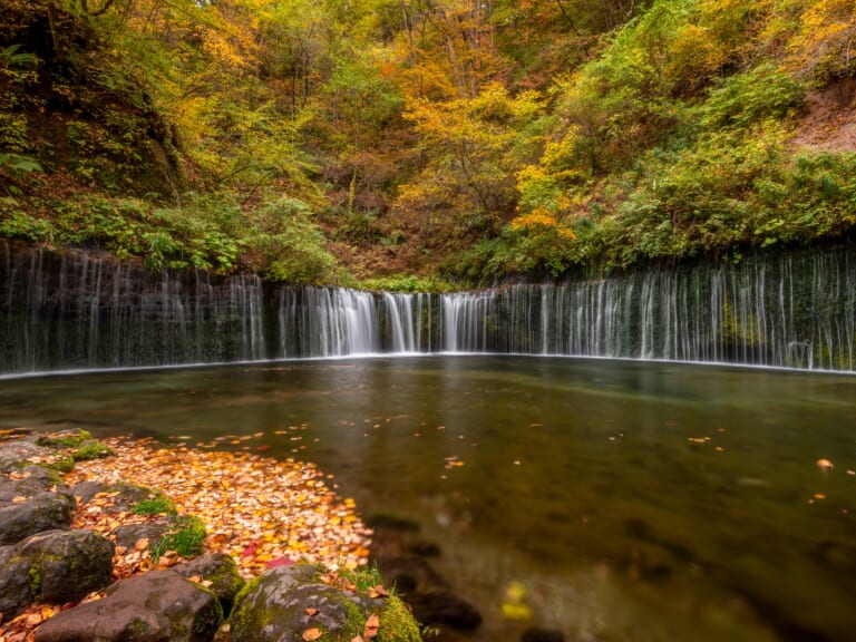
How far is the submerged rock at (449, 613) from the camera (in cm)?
208.4
